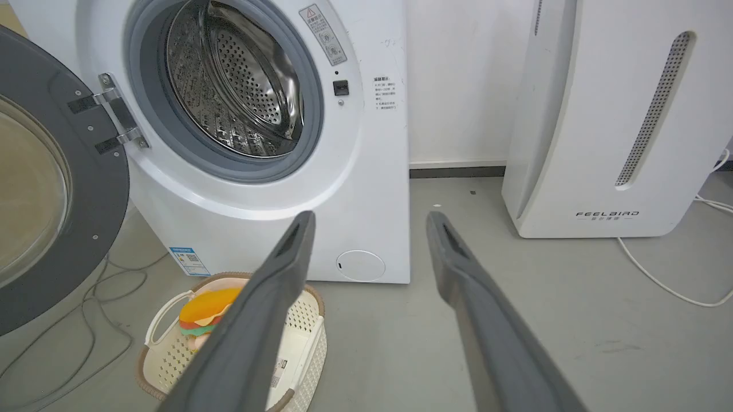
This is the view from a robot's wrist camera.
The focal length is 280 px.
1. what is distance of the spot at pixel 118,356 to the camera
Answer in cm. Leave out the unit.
62.5
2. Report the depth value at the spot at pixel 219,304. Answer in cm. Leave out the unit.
52.4
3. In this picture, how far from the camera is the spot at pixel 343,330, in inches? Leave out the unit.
24.2
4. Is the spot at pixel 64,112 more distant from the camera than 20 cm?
yes
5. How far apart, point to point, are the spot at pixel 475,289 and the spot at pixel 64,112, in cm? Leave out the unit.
62.1
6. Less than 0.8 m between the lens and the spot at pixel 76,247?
yes
